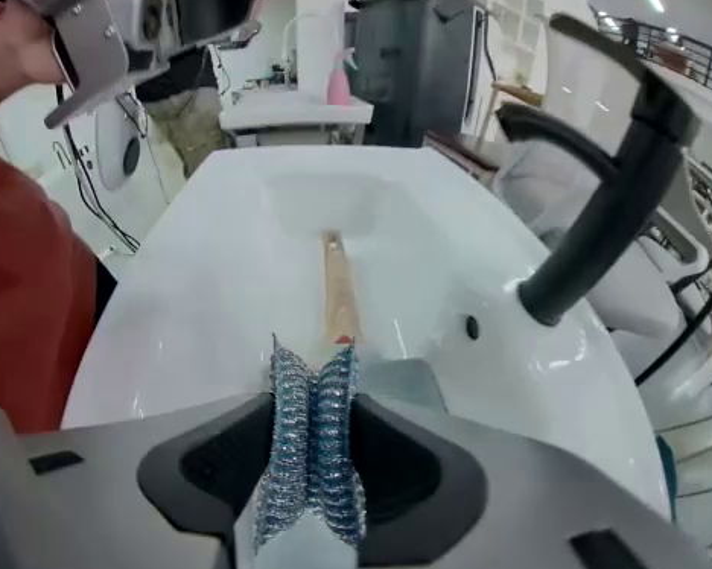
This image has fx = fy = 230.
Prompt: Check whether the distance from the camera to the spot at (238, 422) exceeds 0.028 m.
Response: yep

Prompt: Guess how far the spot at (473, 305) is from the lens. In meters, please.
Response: 0.182 m

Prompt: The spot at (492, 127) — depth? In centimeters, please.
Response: 83.6 cm

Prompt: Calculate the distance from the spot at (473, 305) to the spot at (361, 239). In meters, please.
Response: 0.204 m

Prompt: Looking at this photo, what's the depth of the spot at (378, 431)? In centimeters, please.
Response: 7.5 cm

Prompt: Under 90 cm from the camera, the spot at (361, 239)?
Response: yep

